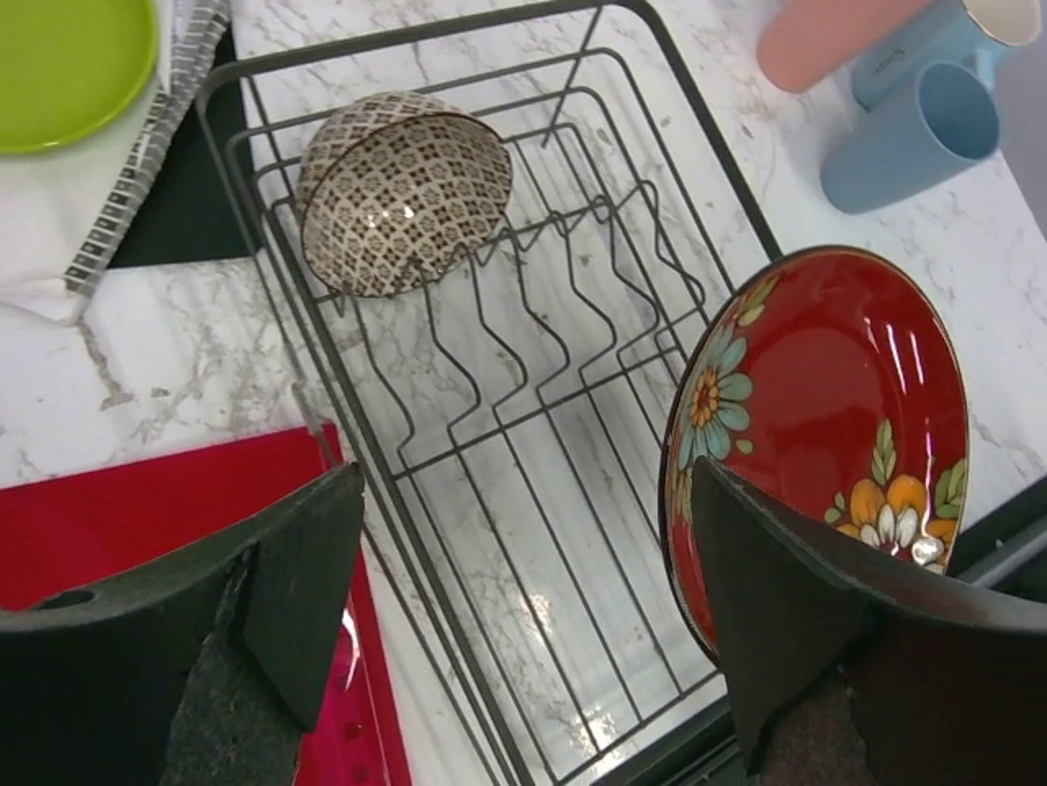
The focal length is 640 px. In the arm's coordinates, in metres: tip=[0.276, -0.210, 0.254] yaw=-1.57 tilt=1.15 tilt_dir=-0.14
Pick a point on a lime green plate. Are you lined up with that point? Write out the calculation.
Lime green plate: pixel (77, 58)
Going straight down, the gripper lands at: (411, 526)
Offset right in the picture ≈ -0.197 m
Offset up in the picture ≈ 0.249 m
Picture right, in the arm's axes = (cos(yaw), sin(yaw)) = (cos(-1.57), sin(-1.57)) = (0.001, -1.000)
Picture up, in the arm's axes = (-sin(yaw), cos(yaw)) = (1.000, 0.001)
Move = offset right × picture right + offset up × picture up = -0.197 × (0.001, -1.000) + 0.249 × (1.000, 0.001) = (0.249, 0.197) m
Goal = tip + move = (0.276, -0.210) + (0.249, 0.197) = (0.525, -0.013) m
Distance to move = √(0.249² + 0.197²) = 0.318 m
Lined up (within 0.02 m)? 0.318 ≥ 0.02, so no
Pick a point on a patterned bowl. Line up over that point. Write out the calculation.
Patterned bowl: pixel (404, 184)
Going straight down, the gripper lands at: (411, 526)
Offset right in the picture ≈ -0.021 m
Offset up in the picture ≈ 0.163 m
Picture right, in the arm's axes = (cos(yaw), sin(yaw)) = (cos(-1.57), sin(-1.57)) = (0.001, -1.000)
Picture up, in the arm's axes = (-sin(yaw), cos(yaw)) = (1.000, 0.001)
Move = offset right × picture right + offset up × picture up = -0.021 × (0.001, -1.000) + 0.163 × (1.000, 0.001) = (0.163, 0.021) m
Goal = tip + move = (0.276, -0.210) + (0.163, 0.021) = (0.439, -0.189) m
Distance to move = √(0.163² + 0.021²) = 0.164 m
Lined up to begin with (within 0.02 m)? 0.164 ≥ 0.02, so no
